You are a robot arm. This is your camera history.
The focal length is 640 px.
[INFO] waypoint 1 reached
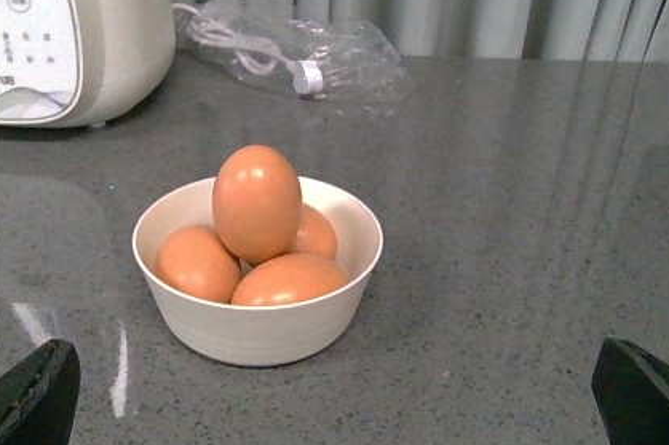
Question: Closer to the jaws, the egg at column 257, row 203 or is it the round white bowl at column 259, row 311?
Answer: round white bowl

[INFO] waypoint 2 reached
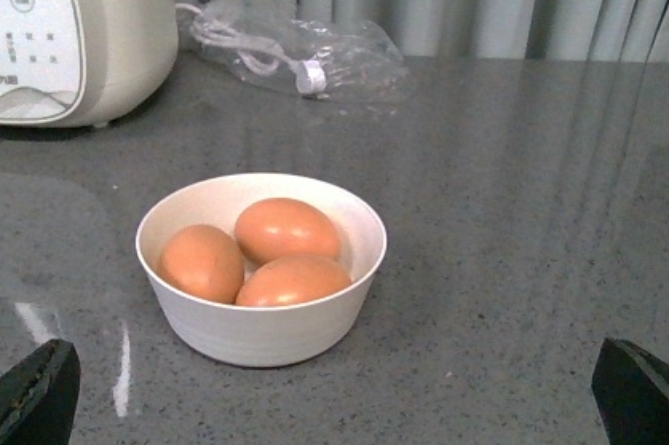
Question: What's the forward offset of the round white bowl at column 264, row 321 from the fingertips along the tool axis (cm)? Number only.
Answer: 12.8

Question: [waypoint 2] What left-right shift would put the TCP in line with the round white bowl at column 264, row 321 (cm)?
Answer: 1.2 left

